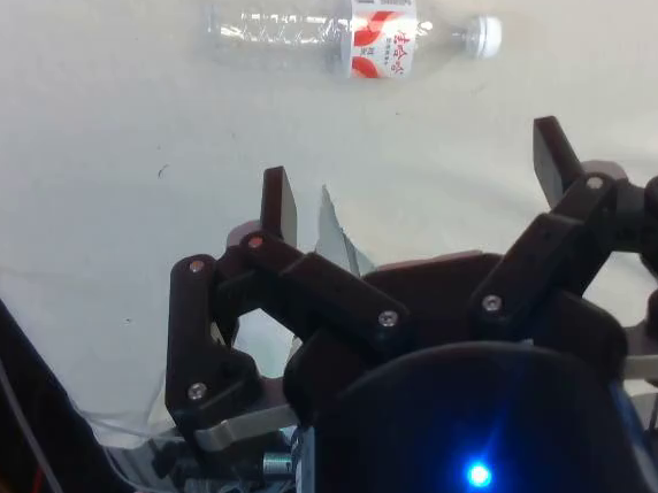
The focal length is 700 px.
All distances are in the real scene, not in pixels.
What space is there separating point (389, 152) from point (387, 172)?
2.4 centimetres

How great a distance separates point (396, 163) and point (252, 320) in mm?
253

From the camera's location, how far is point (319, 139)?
0.649 m

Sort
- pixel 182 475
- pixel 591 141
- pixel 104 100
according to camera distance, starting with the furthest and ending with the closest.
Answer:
pixel 182 475, pixel 591 141, pixel 104 100

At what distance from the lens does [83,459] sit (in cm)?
107.0

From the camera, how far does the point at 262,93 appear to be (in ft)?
2.020

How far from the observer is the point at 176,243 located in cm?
72.1

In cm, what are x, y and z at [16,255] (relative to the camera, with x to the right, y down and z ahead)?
(-32.0, 1.0, 72.0)

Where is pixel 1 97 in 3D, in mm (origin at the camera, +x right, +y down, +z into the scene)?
(-280, -128, 604)

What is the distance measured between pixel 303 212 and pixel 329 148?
0.253ft

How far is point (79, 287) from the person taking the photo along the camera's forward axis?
75.4 cm

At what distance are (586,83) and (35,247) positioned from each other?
0.552 meters

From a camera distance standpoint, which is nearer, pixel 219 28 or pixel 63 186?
pixel 219 28

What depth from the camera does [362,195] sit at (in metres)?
0.694

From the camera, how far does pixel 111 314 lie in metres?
0.783

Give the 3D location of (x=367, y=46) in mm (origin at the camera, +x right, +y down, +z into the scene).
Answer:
(29, -149, 525)

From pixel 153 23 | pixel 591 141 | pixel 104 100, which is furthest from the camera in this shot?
pixel 591 141

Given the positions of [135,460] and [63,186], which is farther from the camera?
[135,460]

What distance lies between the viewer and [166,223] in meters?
0.703

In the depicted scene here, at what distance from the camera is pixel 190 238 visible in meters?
0.717

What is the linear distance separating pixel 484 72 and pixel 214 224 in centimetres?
29.8

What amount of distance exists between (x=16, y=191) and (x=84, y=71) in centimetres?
15.1

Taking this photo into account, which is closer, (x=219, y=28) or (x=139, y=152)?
(x=219, y=28)
